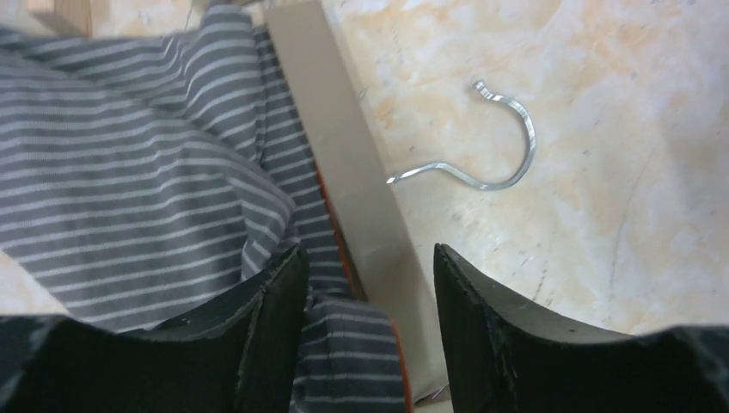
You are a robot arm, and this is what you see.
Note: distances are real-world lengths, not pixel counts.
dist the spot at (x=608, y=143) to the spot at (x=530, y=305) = 5.7 inches
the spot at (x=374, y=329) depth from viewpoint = 5.4 inches
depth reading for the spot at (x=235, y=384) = 2.7 inches
